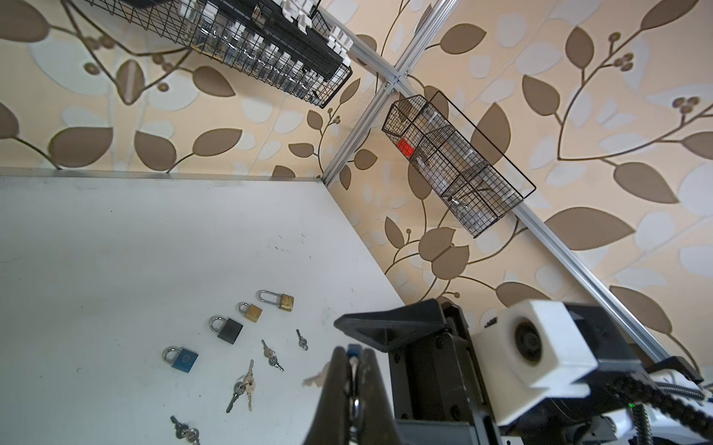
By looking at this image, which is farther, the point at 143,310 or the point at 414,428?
the point at 143,310

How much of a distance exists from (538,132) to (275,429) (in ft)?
2.574

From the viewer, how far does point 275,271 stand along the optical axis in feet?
1.851

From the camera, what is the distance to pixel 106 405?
0.981ft

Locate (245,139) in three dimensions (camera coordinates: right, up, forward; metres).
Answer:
(-0.284, 0.197, 0.635)

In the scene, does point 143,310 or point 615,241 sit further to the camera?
point 615,241

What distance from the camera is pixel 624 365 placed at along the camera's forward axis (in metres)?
0.110

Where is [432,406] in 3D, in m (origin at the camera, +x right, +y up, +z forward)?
(0.053, -0.120, 0.172)

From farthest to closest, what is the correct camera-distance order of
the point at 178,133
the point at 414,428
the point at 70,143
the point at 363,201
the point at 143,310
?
the point at 363,201, the point at 178,133, the point at 70,143, the point at 143,310, the point at 414,428

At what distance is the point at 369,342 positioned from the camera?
0.562 feet

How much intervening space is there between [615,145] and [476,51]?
0.380 metres

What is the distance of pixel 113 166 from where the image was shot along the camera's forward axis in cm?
49.2

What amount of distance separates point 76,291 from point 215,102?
0.381 meters

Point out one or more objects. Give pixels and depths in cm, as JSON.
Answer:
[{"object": "black padlock", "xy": [227, 327], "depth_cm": 42.4}]

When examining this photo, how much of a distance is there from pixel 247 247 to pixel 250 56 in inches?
14.04

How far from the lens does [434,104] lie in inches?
28.32

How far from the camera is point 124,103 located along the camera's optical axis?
0.428m

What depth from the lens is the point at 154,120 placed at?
1.559 ft
